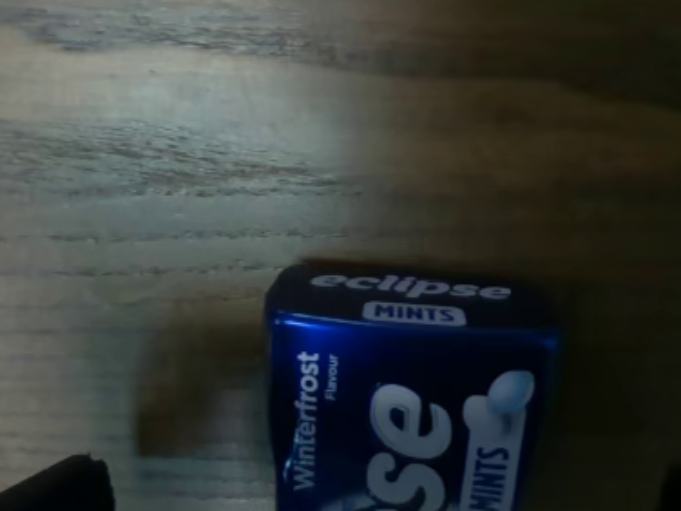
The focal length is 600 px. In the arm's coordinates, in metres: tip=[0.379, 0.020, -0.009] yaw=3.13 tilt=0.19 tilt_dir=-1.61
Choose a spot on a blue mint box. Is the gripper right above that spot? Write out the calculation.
Blue mint box: at (413, 419)
Where the gripper would land: (393, 461)
Error right in the image ~ 0.003 m
Error up in the image ~ 0.019 m
Image right, in the arm's axes = (cos(yaw), sin(yaw)) = (cos(3.13), sin(3.13)) = (-1.000, 0.012)
Image up, in the arm's axes = (-sin(yaw), cos(yaw)) = (-0.012, -1.000)
Move = error right * image right + error up * image up = 0.003 * (-1.000, 0.012) + 0.019 * (-0.012, -1.000) = (-0.003, -0.019) m
Goal = tip + move = (0.379, 0.020) + (-0.003, -0.019) = (0.376, 0.001) m
Length of the move = sqrt((-0.003)**2 + (-0.019)**2) = 0.019 m
Lined up (within 0.02 m)? 0.019 < 0.02, so yes
